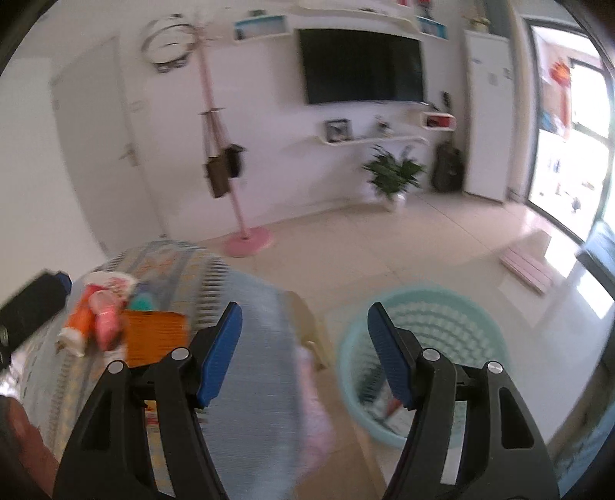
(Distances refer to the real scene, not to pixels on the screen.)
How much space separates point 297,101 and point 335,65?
397 millimetres

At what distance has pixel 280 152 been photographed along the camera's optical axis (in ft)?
5.323

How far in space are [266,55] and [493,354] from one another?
183.9 centimetres

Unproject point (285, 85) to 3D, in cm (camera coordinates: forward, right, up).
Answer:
(134.7, -14.9, 114.0)

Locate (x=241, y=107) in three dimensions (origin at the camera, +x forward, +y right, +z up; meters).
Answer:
(1.373, -0.452, 0.976)

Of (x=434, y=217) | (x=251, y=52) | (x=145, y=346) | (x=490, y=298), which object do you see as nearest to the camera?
(x=145, y=346)

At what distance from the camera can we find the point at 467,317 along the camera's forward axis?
318mm

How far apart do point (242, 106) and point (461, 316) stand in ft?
5.483

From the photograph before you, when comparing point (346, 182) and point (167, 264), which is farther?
point (346, 182)

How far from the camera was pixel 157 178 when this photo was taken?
1484mm

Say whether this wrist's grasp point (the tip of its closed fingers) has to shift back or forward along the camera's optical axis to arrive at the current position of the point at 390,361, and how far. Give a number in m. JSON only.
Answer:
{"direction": "back", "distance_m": 0.048}

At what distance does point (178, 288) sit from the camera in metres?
0.310

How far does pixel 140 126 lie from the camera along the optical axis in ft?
4.025

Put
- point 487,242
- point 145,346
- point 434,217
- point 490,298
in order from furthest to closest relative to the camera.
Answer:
point 434,217
point 487,242
point 490,298
point 145,346

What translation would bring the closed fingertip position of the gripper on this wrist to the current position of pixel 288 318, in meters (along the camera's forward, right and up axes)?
(0.147, -0.023, -0.046)

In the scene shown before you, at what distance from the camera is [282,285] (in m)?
1.341

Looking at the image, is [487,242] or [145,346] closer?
[145,346]

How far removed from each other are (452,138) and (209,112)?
2137 millimetres

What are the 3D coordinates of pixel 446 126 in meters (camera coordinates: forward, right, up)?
(1.608, 1.234, 1.088)

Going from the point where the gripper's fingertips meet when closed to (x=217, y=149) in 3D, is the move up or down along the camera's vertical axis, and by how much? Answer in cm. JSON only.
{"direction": "up", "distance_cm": 65.7}

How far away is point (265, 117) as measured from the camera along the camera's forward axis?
57.34 inches

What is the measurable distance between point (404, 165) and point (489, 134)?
3.370 feet

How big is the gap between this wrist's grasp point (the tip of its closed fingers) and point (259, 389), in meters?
0.120

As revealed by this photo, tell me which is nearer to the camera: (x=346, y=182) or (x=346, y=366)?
(x=346, y=366)

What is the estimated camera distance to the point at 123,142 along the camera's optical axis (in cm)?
124.0

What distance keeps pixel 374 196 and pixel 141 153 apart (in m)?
1.955

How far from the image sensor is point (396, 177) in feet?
5.183
